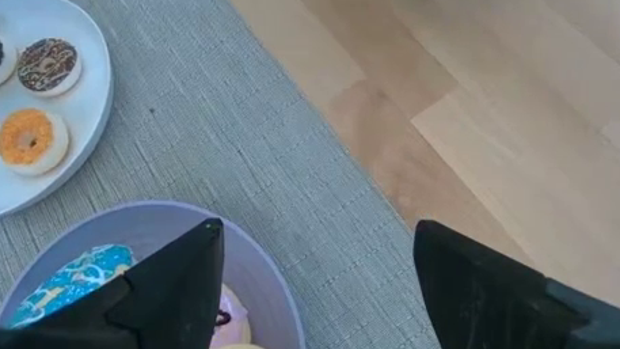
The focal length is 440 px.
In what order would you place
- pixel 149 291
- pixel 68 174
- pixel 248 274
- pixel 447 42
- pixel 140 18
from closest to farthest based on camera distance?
pixel 149 291 < pixel 248 274 < pixel 68 174 < pixel 447 42 < pixel 140 18

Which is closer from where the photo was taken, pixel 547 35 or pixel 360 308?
pixel 360 308

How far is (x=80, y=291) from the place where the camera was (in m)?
0.226

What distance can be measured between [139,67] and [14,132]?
0.105 meters

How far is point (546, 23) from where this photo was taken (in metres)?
0.337

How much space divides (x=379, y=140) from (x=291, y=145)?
0.207 feet

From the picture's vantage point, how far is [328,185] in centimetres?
30.8

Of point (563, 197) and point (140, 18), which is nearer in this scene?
point (563, 197)

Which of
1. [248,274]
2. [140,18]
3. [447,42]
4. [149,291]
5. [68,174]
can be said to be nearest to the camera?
[149,291]

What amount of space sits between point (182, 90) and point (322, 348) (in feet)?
0.709

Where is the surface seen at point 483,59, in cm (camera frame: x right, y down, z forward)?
(12.8, -8.5, 33.1)

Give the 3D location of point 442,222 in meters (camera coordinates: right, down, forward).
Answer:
(0.087, 0.031, 0.294)

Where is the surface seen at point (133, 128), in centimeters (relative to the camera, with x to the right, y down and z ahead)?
(-13.7, -3.6, 33.4)

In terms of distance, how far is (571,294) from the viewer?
0.233 ft

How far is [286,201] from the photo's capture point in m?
0.306

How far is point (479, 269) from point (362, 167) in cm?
23.2

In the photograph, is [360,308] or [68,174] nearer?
[360,308]

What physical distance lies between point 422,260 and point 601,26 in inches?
12.71

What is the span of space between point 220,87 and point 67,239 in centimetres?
15.5

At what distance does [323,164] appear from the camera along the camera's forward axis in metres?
0.313

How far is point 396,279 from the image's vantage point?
284mm

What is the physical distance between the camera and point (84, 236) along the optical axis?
284 millimetres

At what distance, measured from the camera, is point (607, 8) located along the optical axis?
0.337 metres
